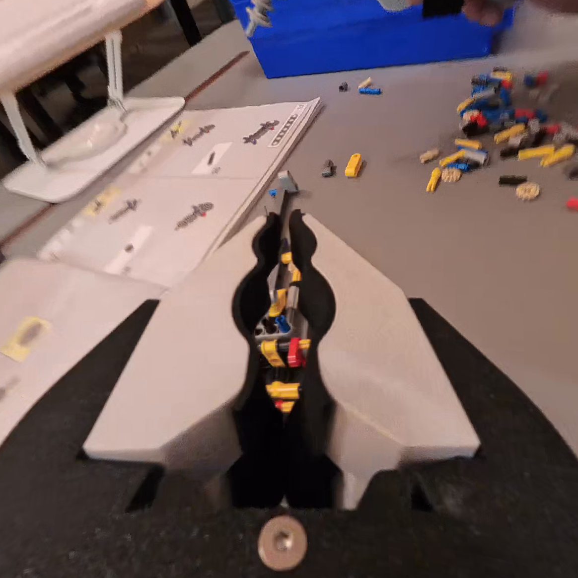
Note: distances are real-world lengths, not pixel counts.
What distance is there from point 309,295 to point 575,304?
0.162 meters

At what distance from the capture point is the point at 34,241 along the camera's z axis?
0.399 metres

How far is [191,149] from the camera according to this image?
423 mm

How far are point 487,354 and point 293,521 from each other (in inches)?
6.73

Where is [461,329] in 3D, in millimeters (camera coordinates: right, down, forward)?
(89, 20, 207)

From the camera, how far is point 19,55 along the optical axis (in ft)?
1.149

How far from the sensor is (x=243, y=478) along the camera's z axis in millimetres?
189

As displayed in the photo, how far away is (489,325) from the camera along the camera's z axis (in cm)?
20.5

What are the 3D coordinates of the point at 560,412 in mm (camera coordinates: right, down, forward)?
(114, 51, 172)

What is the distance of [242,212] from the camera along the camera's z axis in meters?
0.321

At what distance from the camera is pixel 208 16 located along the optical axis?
141.65 inches

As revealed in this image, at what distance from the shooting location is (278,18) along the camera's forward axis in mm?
427

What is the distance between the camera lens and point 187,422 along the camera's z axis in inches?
2.74

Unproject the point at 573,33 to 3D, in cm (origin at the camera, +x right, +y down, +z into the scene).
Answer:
(26.7, -24.0, 36.0)
